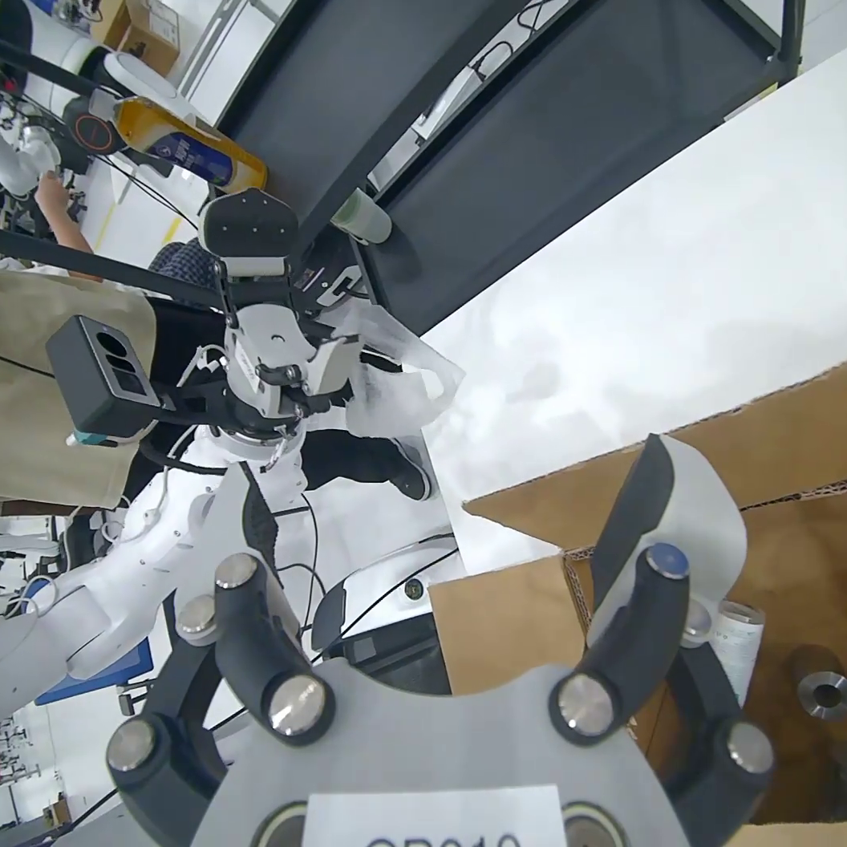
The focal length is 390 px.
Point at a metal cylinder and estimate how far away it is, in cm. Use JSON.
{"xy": [821, 690], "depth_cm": 28.4}
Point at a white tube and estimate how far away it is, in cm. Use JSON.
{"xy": [739, 638], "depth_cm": 30.4}
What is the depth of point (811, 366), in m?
0.33
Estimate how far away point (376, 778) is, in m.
0.06
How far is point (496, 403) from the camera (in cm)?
48.4
